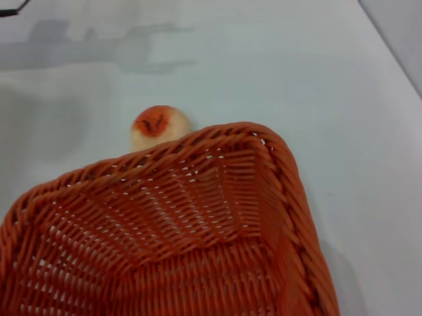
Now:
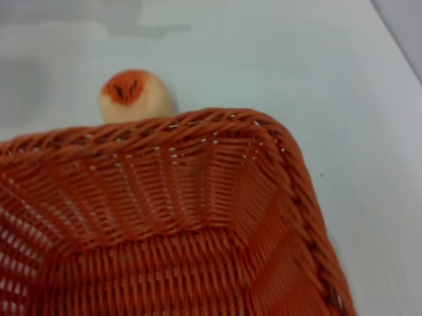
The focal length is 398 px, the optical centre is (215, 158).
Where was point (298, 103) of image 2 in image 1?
[309, 128]
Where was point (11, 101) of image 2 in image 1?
[55, 139]
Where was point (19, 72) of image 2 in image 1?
[61, 114]
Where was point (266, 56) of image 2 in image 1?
[278, 86]
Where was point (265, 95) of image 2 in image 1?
[278, 121]
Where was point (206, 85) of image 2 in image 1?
[224, 115]
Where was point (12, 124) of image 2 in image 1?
[57, 159]
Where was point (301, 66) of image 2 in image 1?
[311, 94]
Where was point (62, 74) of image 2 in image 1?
[98, 113]
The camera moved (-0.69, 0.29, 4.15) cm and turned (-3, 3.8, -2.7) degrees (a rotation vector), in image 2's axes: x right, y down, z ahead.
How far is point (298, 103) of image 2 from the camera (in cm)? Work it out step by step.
Match in image 1: (309, 128)
Lens distortion: small
Without the rotation = (309, 128) rotated by (3, -3.8, 2.7) degrees = (284, 111)
Shift in x = 284 − 298 = -14 px
Pixels from centre = 284 − 215 = 69 px
Depth = (focal length × move right − pixels from centre × move ahead) / shift = (398 × (-0.69) − 69 × 4.15) / (-14) = (-274.62 − 286.35) / (-14) = -560.97 / (-14) = 40.1 cm
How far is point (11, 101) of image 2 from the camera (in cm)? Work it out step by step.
Match in image 1: (55, 139)
Lens distortion: small
Without the rotation = (55, 139) rotated by (3, -3.8, 2.7) degrees = (24, 109)
Shift in x = 24 − 11 = 13 px
Pixels from centre = 24 − 215 = -191 px
Depth = (focal length × move right − pixels from centre × move ahead) / shift = (398 × (-0.69) − (-191) × 4.15) / 13 = (-274.62 − (-792.65)) / 13 = 518.03 / 13 = 39.8 cm
